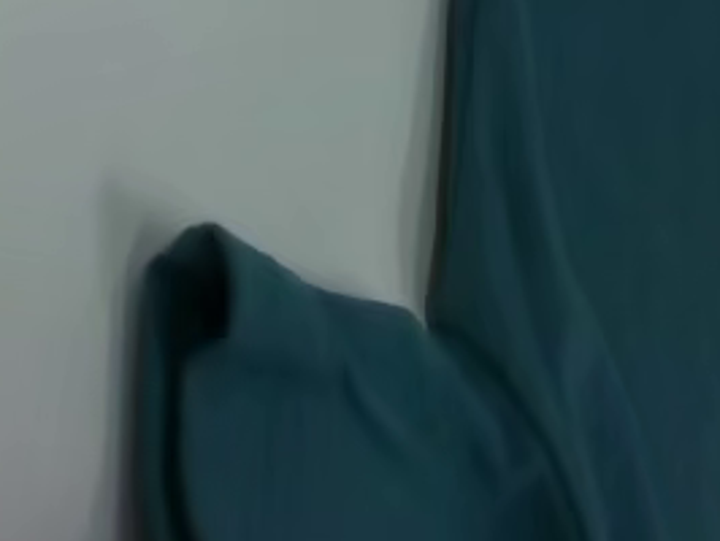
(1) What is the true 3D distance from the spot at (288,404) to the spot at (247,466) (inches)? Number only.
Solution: 0.6
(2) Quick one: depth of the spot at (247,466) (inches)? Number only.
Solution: 9.6
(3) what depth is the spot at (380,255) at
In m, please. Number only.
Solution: 0.294
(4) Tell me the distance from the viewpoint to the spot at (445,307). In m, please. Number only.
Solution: 0.300
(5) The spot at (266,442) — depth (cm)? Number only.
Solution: 25.0
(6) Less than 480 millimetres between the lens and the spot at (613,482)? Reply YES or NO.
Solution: YES.
